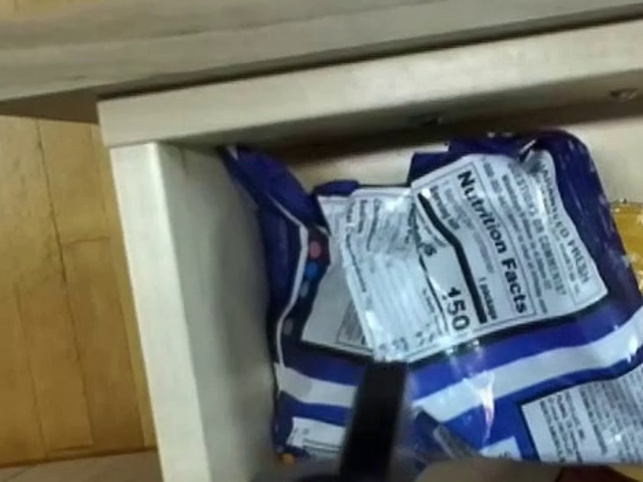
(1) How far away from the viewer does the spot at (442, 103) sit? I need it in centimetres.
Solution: ~24.5 cm.
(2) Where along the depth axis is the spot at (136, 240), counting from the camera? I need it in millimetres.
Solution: ~272 mm.
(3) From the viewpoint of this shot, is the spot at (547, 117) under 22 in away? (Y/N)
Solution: Y.
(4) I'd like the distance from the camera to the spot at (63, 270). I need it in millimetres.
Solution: ~1158 mm.
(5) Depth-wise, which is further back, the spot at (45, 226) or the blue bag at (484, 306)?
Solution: The spot at (45, 226).
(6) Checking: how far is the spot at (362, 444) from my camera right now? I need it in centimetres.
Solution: ~12.9 cm.
